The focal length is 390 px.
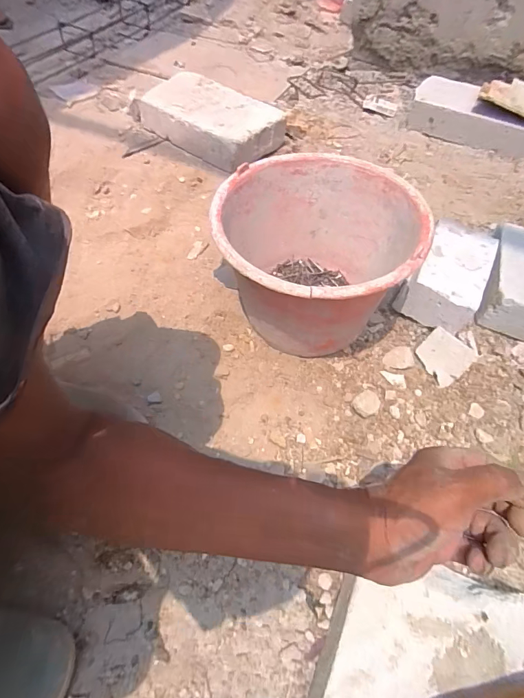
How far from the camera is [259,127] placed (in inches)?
33.55

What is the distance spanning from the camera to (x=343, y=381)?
593mm

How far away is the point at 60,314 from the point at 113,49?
3.722 ft

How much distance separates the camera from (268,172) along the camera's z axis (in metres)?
0.567

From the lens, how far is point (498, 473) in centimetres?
26.0

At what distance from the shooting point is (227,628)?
0.439 metres

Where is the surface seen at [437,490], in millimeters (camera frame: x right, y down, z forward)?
(114, 92, 256)

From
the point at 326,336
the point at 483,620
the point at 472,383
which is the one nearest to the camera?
the point at 483,620

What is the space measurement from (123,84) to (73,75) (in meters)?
0.163

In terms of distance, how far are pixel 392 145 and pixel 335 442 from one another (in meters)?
0.804

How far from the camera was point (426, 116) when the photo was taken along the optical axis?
3.267 feet

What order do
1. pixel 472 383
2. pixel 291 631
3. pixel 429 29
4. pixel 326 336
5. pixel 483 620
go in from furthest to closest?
pixel 429 29 > pixel 472 383 > pixel 326 336 > pixel 291 631 > pixel 483 620

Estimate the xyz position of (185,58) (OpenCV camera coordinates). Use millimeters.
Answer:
(-251, -952, 1239)

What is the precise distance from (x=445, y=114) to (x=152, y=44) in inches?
40.07

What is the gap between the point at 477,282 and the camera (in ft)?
1.976

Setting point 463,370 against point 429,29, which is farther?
point 429,29

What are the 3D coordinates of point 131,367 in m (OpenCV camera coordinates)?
(-0.196, 0.027, 0.583)

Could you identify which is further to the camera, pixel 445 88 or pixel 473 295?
pixel 445 88

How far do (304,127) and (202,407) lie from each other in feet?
2.769

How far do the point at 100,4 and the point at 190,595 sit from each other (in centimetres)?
181.1

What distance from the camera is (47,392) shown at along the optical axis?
27.6 centimetres

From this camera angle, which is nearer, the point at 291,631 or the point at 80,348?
the point at 291,631

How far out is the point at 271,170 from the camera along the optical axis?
0.572m
